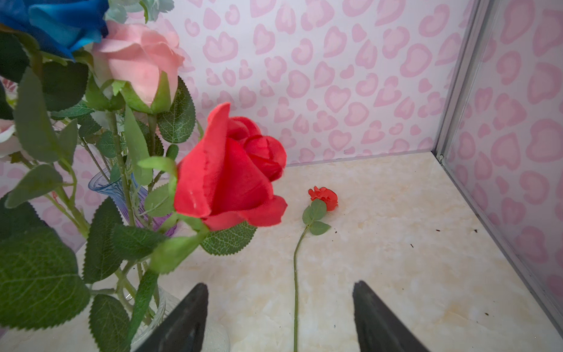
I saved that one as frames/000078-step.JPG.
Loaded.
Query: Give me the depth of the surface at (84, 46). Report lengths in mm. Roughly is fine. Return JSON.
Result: {"estimate_mm": 130}
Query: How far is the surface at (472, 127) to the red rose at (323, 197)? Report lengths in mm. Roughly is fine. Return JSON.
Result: {"estimate_mm": 415}
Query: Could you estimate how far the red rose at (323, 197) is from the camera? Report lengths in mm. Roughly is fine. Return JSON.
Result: {"estimate_mm": 507}
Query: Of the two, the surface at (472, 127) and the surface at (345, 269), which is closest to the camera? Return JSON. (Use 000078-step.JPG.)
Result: {"estimate": "surface at (345, 269)"}
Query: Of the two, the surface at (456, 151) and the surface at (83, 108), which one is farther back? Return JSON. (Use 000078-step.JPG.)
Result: {"estimate": "surface at (456, 151)"}
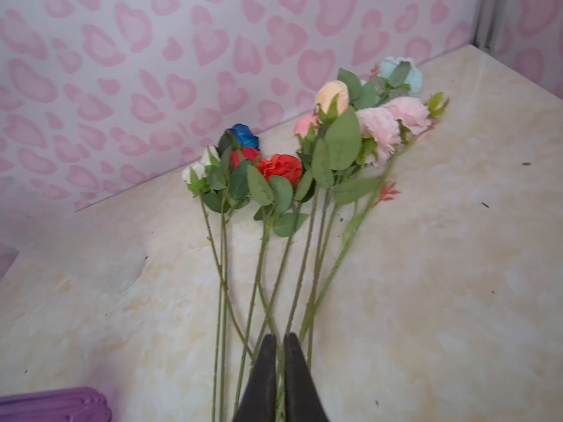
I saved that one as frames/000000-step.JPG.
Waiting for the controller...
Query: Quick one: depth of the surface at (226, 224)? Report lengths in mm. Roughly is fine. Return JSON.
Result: {"estimate_mm": 391}
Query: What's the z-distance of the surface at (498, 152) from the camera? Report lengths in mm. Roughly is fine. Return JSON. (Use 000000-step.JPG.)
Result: {"estimate_mm": 294}
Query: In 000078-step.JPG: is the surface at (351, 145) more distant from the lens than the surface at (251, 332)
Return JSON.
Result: {"estimate": true}
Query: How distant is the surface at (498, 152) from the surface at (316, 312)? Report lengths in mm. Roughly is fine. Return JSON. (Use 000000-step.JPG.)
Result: {"estimate_mm": 286}
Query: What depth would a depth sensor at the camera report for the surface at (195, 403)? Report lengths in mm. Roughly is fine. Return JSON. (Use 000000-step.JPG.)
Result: {"estimate_mm": 258}
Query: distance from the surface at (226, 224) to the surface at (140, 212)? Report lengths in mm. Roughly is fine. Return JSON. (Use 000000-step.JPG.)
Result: {"estimate_mm": 244}
